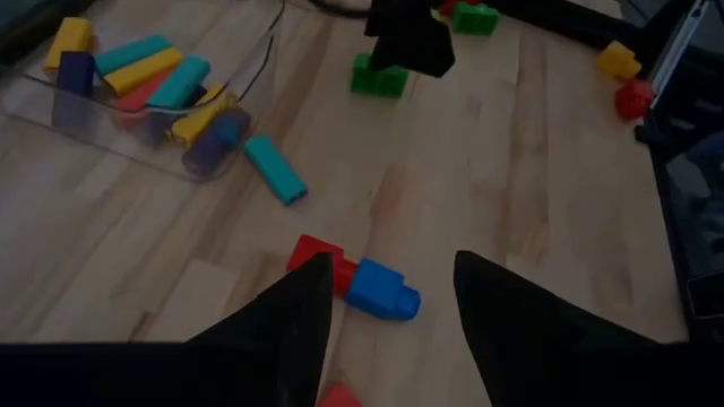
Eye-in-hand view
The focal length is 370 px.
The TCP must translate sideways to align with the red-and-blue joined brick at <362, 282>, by 1.2 centimeters to the left.
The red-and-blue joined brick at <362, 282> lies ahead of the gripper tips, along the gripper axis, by 15.4 centimeters.
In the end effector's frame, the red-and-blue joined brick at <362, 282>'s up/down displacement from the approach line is 9.9 centimeters down.
